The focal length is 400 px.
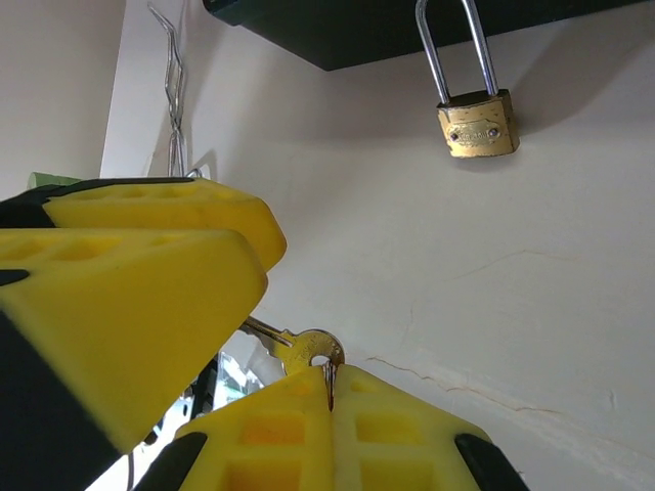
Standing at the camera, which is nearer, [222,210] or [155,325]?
[155,325]

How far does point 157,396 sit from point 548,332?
15.3 centimetres

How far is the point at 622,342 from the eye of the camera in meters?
0.146

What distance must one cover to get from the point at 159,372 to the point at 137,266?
0.019m

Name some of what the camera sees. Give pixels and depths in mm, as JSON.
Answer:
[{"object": "key", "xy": [306, 348], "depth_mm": 97}]

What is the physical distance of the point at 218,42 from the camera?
0.360 meters

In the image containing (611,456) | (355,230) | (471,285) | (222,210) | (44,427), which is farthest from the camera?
(355,230)

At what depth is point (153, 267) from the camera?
2.67 inches

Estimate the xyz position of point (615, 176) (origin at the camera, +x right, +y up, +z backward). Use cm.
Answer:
(10.9, 2.6, -15.0)

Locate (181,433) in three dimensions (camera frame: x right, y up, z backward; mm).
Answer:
(-23, -30, -64)

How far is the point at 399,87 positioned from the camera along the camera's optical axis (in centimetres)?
22.1

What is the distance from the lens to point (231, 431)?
65 millimetres

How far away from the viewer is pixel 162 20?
435mm

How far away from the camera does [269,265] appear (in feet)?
0.340

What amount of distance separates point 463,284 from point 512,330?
2.9 cm

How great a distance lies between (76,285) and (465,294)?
0.165 metres

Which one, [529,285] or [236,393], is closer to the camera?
[529,285]

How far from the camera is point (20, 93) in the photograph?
20.65 inches
